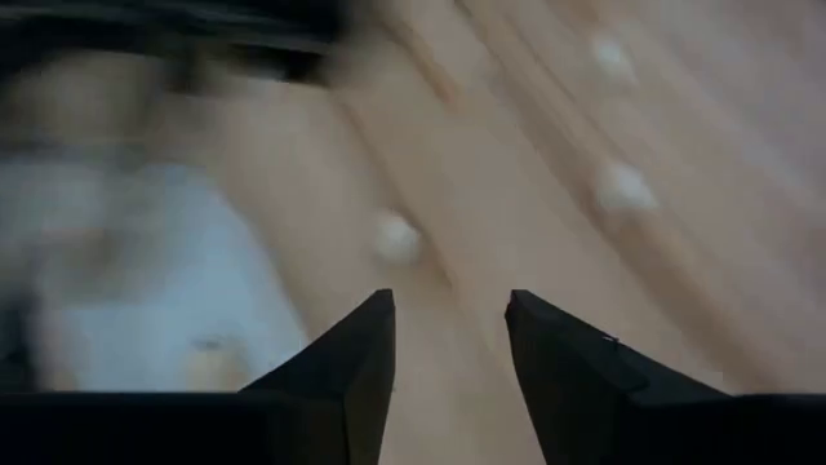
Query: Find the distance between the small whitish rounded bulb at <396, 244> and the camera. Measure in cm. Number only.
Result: 34
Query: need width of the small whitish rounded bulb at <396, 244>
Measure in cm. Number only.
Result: 4
